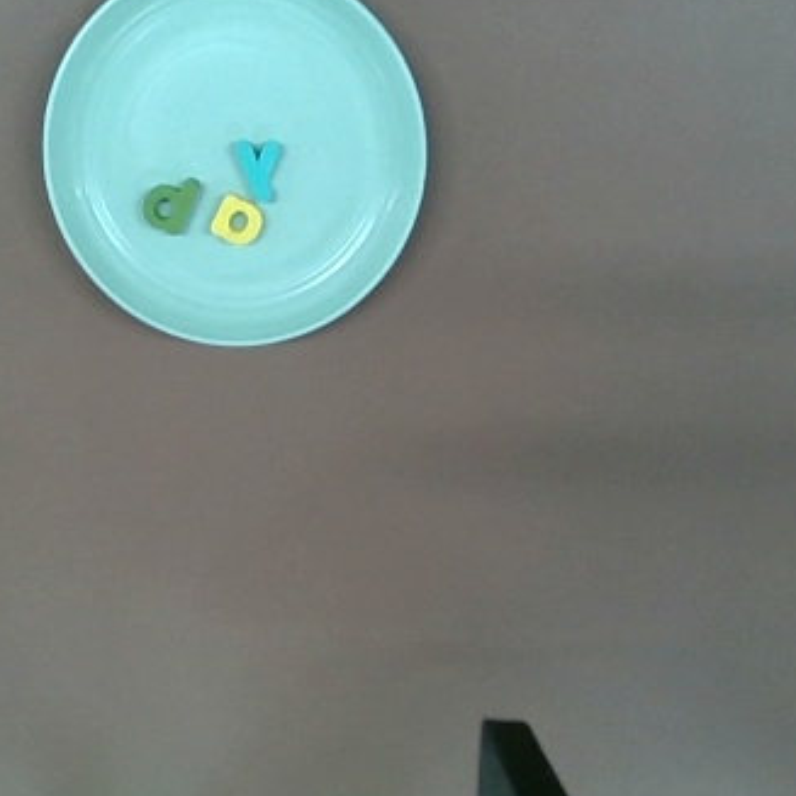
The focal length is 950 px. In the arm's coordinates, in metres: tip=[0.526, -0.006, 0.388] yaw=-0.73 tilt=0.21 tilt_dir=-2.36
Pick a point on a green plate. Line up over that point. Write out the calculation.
Green plate: at (122, 66)
Spot straight below the gripper: (255, 287)
Offset right in the picture ≈ -0.067 m
Offset up in the picture ≈ 0.118 m
Picture right, in the arm's axes = (cos(yaw), sin(yaw)) = (cos(-0.73), sin(-0.73)) = (0.745, -0.667)
Picture up, in the arm's axes = (-sin(yaw), cos(yaw)) = (0.667, 0.745)
Move = offset right × picture right + offset up × picture up = -0.067 × (0.745, -0.667) + 0.118 × (0.667, 0.745) = (0.029, 0.133) m
Goal = tip + move = (0.526, -0.006) + (0.029, 0.133) = (0.555, 0.127) m
Distance to move = √(0.029² + 0.133²) = 0.136 m
Lined up to begin with (within 0.02 m)? 0.136 ≥ 0.02, so no
